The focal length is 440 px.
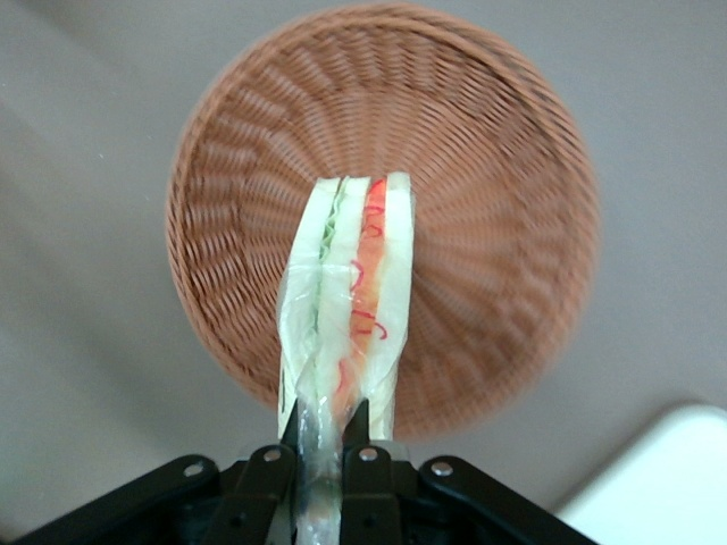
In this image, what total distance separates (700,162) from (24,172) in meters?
0.542

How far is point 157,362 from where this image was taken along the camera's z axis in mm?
402

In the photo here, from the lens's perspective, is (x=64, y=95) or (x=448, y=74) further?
(x=64, y=95)

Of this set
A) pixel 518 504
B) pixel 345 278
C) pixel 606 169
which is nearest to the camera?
pixel 518 504

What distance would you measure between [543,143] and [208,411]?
1.159ft

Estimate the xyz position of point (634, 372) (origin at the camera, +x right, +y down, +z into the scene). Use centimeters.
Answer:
(20.6, 7.3, 33.7)

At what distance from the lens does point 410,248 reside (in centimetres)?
17.9

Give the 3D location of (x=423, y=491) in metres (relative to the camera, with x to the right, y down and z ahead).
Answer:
(0.014, 0.052, 0.106)

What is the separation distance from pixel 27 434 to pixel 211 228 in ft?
1.029

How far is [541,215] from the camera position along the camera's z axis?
0.298 m

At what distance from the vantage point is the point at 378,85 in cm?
31.7

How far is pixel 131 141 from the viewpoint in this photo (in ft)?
1.205

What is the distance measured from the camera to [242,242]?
354mm

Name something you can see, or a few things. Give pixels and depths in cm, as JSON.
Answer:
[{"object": "basket", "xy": [489, 228], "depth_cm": 32.2}, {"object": "sandwich", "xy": [347, 307], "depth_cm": 15.7}]

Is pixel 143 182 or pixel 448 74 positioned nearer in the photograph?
pixel 448 74

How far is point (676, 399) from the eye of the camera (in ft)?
1.101

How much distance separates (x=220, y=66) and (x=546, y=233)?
0.277 meters

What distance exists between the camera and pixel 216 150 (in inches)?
12.46
